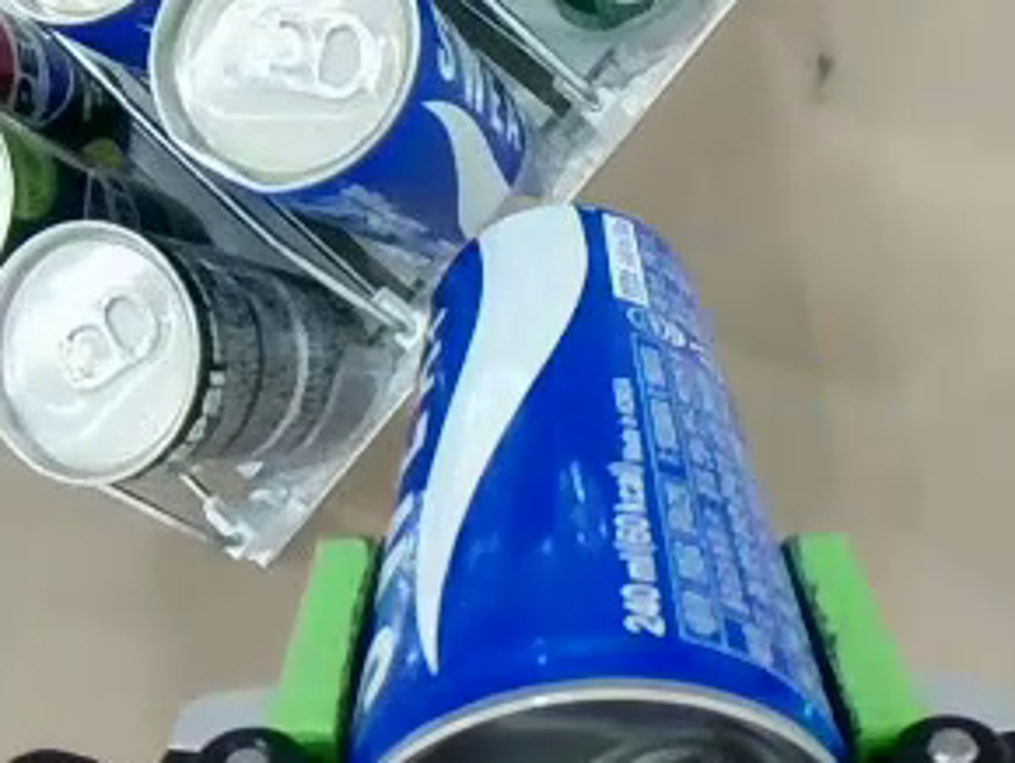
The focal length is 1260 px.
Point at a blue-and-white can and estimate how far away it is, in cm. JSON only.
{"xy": [579, 582], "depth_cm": 11.1}
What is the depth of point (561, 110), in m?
0.353
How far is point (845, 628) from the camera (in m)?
0.125
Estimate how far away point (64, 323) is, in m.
0.237
